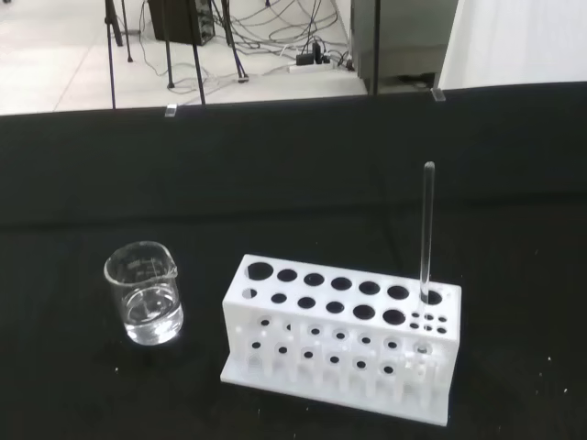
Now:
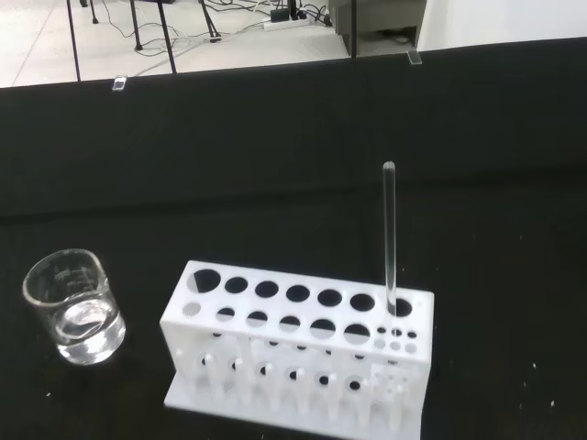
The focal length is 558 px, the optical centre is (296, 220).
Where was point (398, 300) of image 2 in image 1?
[430, 291]
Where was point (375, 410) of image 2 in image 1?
[407, 390]
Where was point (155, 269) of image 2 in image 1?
[208, 267]
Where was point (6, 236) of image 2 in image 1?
[75, 236]
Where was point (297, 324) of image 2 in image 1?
[341, 308]
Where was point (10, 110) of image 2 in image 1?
[74, 130]
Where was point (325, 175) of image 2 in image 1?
[358, 193]
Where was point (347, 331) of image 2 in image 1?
[385, 315]
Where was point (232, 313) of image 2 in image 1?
[284, 298]
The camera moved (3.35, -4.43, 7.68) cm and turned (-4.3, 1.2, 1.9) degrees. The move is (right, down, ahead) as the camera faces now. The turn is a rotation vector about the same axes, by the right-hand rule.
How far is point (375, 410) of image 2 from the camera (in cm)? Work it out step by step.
Match in image 1: (407, 390)
Lens distortion: small
With the camera's turn undone = (407, 390) rotated by (4.3, -1.2, -1.9) degrees = (398, 341)
Parallax in y = 341 - 410 = -69 px
Pixels from centre = 341 - 220 = 121 px
Depth = (focal length * move down - pixels from centre * move ahead) / parallax = (558 * (-4.43) - 121 * 7.68) / (-69) = (-2471.94 - 929.28) / (-69) = -3401.22 / (-69) = 49.3 cm
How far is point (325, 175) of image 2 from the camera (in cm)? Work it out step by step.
Match in image 1: (358, 193)
Lens distortion: small
With the camera's turn undone = (358, 193) rotated by (4.3, -1.2, -1.9) degrees = (345, 149)
Parallax in y = 149 - 175 = -26 px
Pixels from centre = 149 - 220 = -71 px
Depth = (focal length * move down - pixels from centre * move ahead) / parallax = (558 * (-4.43) - (-71) * 7.68) / (-26) = (-2471.94 - (-545.28)) / (-26) = -1926.66 / (-26) = 74.1 cm
